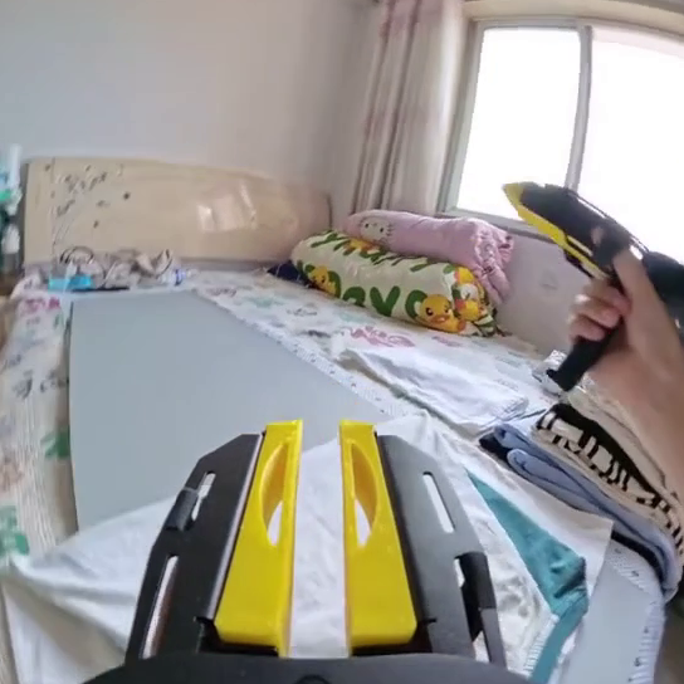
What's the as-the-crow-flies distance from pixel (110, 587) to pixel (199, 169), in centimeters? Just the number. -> 260.8
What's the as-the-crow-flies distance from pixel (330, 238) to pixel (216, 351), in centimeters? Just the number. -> 155.3
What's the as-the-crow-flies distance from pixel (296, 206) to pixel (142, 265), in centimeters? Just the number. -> 152.0
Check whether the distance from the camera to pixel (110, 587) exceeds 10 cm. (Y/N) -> Y
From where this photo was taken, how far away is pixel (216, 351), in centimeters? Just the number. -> 83.3
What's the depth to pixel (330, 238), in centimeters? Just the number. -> 221.3
